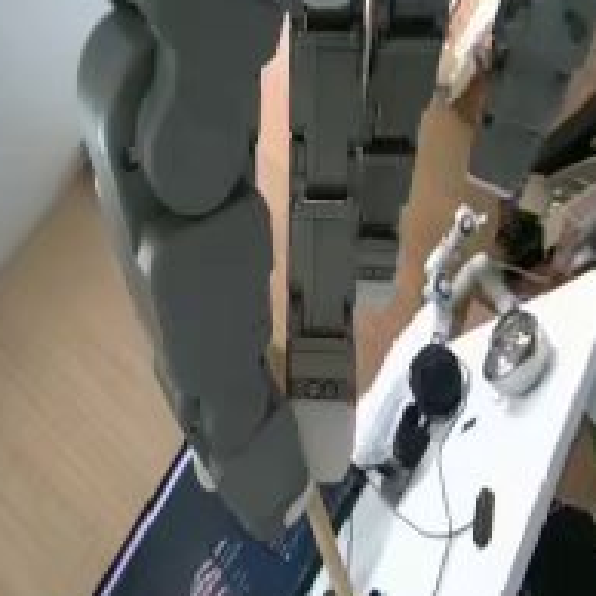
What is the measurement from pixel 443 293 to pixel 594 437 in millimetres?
1383

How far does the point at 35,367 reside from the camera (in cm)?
241.0

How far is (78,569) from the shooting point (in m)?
2.236

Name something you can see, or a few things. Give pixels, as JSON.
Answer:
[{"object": "chopstick", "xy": [339, 566]}]

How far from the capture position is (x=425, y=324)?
3.394 feet

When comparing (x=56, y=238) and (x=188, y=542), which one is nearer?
(x=188, y=542)

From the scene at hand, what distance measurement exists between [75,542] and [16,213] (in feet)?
4.481

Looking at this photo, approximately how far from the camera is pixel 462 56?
3.087m

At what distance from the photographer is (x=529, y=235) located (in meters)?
2.708

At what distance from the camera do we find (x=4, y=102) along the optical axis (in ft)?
5.474

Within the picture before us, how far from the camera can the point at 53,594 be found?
2.201 meters

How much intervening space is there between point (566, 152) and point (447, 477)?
2.039 m

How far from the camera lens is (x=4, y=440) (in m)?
2.317

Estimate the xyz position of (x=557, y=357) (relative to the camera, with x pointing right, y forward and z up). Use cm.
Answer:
(39.2, 62.8, -6.8)

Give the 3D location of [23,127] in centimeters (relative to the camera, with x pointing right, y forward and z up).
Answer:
(-121.4, 185.0, 56.8)

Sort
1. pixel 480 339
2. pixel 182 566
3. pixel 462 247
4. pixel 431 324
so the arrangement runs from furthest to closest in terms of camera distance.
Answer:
pixel 462 247 → pixel 431 324 → pixel 480 339 → pixel 182 566

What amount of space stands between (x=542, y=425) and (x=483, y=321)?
1607mm

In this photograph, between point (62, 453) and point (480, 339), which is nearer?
point (480, 339)
